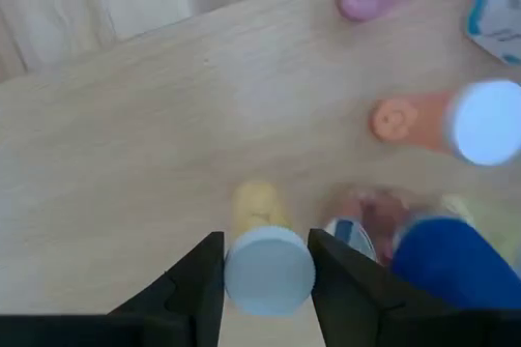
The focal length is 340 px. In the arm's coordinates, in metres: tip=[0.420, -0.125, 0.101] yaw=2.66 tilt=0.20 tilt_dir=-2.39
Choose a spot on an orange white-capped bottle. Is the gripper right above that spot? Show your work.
Orange white-capped bottle: pixel (456, 118)
Spot straight below the gripper: (264, 244)
Gap right in the picture ≈ 0.059 m
Gap up in the picture ≈ 0.041 m
Picture right, in the arm's axes = (cos(yaw), sin(yaw)) = (cos(2.66), sin(2.66)) = (-0.886, 0.463)
Picture up, in the arm's axes = (-sin(yaw), cos(yaw)) = (-0.463, -0.886)
Move = gap right × picture right + gap up × picture up = 0.059 × (-0.886, 0.463) + 0.041 × (-0.463, -0.886) = (-0.071, -0.009) m
Goal = tip + move = (0.420, -0.125) + (-0.071, -0.009) = (0.349, -0.134) m
Distance to move = √((-0.071)² + (-0.009)²) = 0.072 m
Lined up (within 0.02 m)? 0.072 ≥ 0.02, so no
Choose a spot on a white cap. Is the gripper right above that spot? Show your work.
White cap: pixel (269, 271)
Spot straight below the gripper: (264, 244)
Gap right in the picture ≈ -0.002 m
Gap up in the picture ≈ -0.001 m
Picture right, in the arm's axes = (cos(yaw), sin(yaw)) = (cos(2.66), sin(2.66)) = (-0.886, 0.463)
Picture up, in the arm's axes = (-sin(yaw), cos(yaw)) = (-0.463, -0.886)
Move = gap right × picture right + gap up × picture up = -0.002 × (-0.886, 0.463) + (-0.001) × (-0.463, -0.886) = (0.002, 0.000) m
Goal = tip + move = (0.420, -0.125) + (0.002, 0.000) = (0.422, -0.125) m
Distance to move = √(0.002² + 0.000²) = 0.002 m
Lined up (within 0.02 m)? 0.002 < 0.02, so yes
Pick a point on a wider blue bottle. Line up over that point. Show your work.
Wider blue bottle: pixel (443, 258)
Spot straight below the gripper: (264, 244)
Gap right in the picture ≈ 0.052 m
Gap up in the picture ≈ -0.001 m
Picture right, in the arm's axes = (cos(yaw), sin(yaw)) = (cos(2.66), sin(2.66)) = (-0.886, 0.463)
Picture up, in the arm's axes = (-sin(yaw), cos(yaw)) = (-0.463, -0.886)
Move = gap right × picture right + gap up × picture up = 0.052 × (-0.886, 0.463) + (-0.001) × (-0.463, -0.886) = (-0.046, 0.025) m
Goal = tip + move = (0.420, -0.125) + (-0.046, 0.025) = (0.374, -0.100) m
Distance to move = √((-0.046)² + 0.025²) = 0.052 m
Lined up before moving (within 0.02 m)? 0.052 ≥ 0.02, so no
